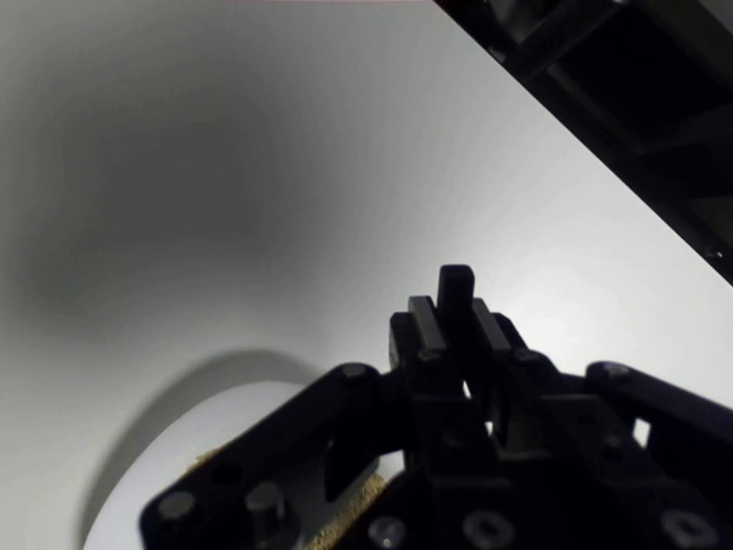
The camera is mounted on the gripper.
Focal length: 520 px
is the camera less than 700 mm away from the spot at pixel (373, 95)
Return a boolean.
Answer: true
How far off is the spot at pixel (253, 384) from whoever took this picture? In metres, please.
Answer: Approximately 0.291 m.
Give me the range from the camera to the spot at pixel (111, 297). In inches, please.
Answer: It's roughly 12.3 in from the lens.
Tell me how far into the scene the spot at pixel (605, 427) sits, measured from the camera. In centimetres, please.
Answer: 9.5 cm from the camera.
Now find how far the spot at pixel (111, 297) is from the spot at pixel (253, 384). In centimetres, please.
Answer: Somewhere around 10.5 cm.
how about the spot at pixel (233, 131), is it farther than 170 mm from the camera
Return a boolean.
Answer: true
